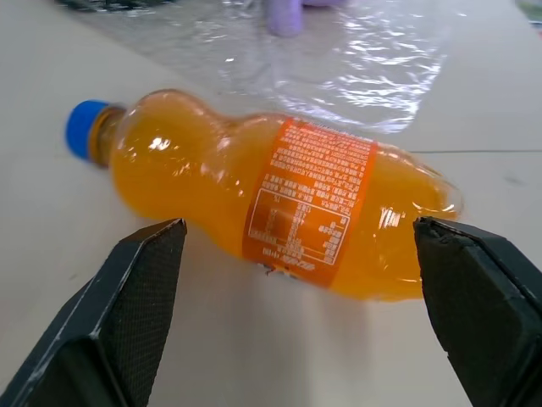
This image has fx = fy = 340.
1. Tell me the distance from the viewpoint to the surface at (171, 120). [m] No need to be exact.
~0.13 m.
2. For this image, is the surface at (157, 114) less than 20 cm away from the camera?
Yes.
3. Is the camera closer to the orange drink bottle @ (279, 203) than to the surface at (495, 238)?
No.
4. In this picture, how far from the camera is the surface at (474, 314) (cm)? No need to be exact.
~7 cm.
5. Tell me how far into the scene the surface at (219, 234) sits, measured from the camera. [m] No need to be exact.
~0.12 m.
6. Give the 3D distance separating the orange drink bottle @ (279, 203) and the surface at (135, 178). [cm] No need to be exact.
~6 cm.
